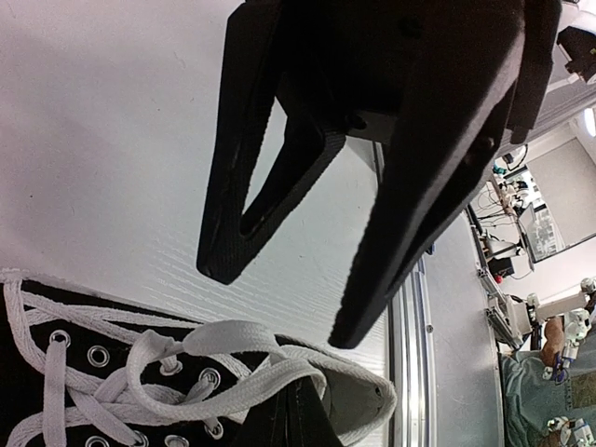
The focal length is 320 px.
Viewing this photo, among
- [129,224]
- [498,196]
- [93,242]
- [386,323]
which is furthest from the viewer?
[498,196]

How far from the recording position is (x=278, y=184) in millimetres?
107

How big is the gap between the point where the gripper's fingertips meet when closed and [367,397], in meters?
0.078

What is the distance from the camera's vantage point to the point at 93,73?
188 mm

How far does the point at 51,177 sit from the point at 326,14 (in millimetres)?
165

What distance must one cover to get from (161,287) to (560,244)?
4.749 metres

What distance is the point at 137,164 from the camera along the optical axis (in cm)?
19.3

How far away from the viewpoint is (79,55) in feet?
0.599

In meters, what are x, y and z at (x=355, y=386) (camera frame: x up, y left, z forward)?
(-0.089, -0.034, 0.149)

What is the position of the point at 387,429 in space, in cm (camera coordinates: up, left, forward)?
(-21.6, -10.0, 26.4)

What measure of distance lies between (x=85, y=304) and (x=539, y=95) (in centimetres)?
17.7

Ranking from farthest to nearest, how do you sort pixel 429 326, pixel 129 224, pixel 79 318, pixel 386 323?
1. pixel 429 326
2. pixel 386 323
3. pixel 129 224
4. pixel 79 318

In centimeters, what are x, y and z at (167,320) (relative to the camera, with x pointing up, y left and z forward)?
(-4.3, 5.1, 12.0)

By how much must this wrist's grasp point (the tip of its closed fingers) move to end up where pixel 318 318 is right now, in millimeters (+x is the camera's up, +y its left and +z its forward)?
(-34, -23, 167)

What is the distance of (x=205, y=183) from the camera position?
0.231 metres

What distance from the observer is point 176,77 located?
0.251m

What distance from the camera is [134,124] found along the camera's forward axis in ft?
0.662

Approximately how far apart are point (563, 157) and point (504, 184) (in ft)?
8.013

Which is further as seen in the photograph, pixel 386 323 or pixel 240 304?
pixel 386 323

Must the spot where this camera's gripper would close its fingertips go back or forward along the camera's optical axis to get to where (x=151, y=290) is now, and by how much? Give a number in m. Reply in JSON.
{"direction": "forward", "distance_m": 0.075}

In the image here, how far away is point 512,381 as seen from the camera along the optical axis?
776mm

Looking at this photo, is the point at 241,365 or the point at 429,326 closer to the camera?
the point at 241,365

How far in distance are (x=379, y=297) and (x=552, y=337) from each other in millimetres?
1088

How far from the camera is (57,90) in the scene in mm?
162

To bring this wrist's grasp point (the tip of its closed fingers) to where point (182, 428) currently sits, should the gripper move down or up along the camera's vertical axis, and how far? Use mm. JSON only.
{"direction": "down", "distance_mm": 20}

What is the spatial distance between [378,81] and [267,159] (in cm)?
21.3

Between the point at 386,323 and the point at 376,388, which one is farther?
the point at 386,323
